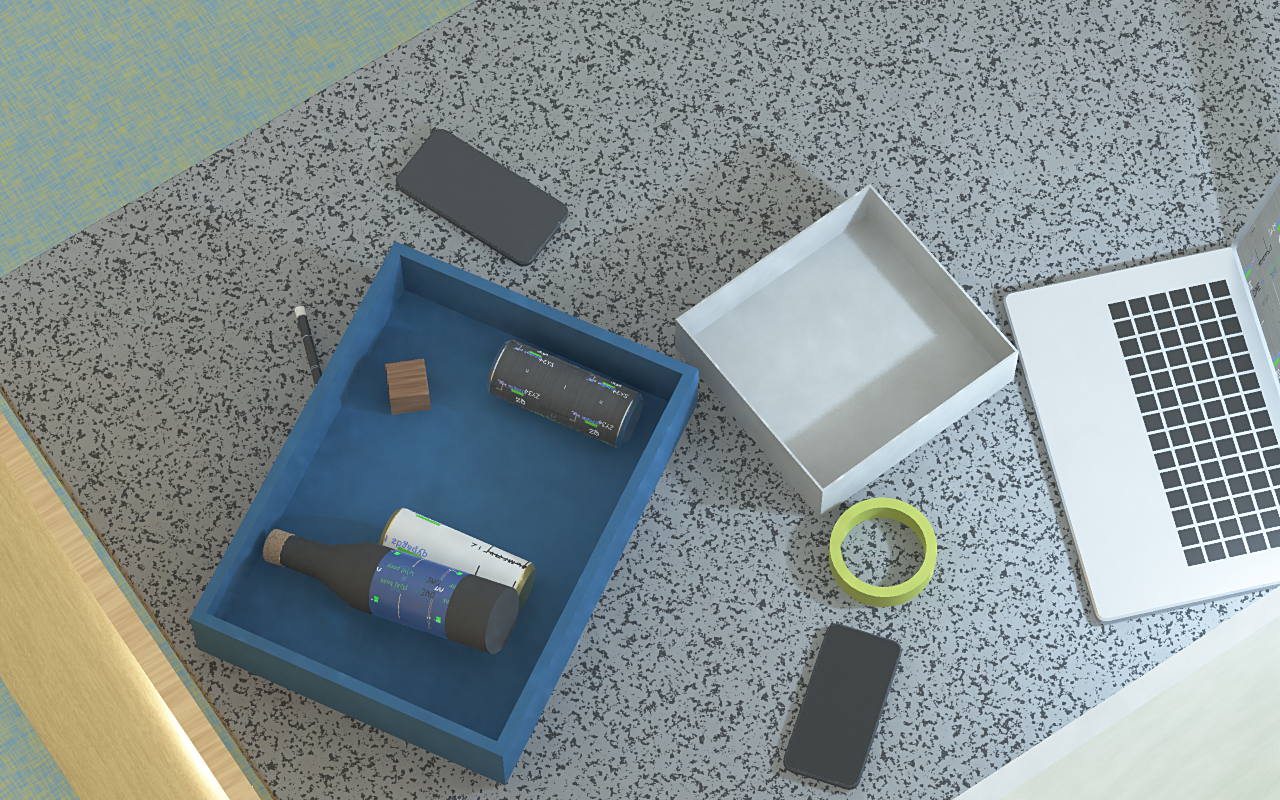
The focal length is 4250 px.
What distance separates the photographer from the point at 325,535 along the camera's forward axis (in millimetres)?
3774

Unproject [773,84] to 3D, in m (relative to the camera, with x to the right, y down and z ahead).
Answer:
(0.125, -0.294, 3.963)

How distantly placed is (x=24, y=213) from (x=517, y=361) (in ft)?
4.17

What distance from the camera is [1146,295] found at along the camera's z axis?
3.86 meters

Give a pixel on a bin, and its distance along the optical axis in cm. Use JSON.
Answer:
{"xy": [845, 350], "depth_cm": 384.8}

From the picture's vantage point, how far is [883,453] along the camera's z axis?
3.76m

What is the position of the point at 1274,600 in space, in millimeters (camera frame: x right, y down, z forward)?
(508, 160, 3398)

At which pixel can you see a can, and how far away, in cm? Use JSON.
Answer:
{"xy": [564, 393], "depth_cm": 377.4}

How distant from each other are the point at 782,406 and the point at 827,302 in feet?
0.37

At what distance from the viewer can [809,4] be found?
399.8 centimetres

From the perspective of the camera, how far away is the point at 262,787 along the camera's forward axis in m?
4.60

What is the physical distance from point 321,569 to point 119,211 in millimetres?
432

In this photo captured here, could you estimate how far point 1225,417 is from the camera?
3811 millimetres

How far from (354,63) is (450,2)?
0.14 meters

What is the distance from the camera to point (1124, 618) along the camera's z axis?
373.7cm

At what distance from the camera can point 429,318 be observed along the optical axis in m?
3.86

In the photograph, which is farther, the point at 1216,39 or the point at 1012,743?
the point at 1216,39
